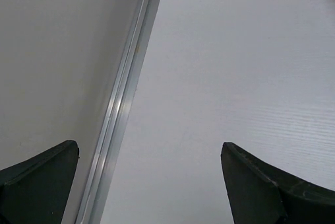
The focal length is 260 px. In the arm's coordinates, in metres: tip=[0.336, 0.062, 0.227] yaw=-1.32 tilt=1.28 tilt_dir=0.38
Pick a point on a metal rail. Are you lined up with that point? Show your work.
Metal rail: pixel (124, 116)
Going straight down, the gripper lands at: (220, 186)
Offset right in the image ≈ -0.163 m
Offset up in the image ≈ 0.130 m
Image right, in the arm's axes = (cos(yaw), sin(yaw)) = (cos(-1.32), sin(-1.32)) = (0.248, -0.969)
Image up, in the arm's axes = (-sin(yaw), cos(yaw)) = (0.969, 0.248)
Move = offset right × image right + offset up × image up = -0.163 × (0.248, -0.969) + 0.130 × (0.969, 0.248) = (0.086, 0.190) m
Target = tip + move = (0.336, 0.062) + (0.086, 0.190) = (0.422, 0.252) m
Length of the move = √(0.086² + 0.190²) = 0.209 m
Lined up (within 0.02 m)? 0.209 ≥ 0.02, so no
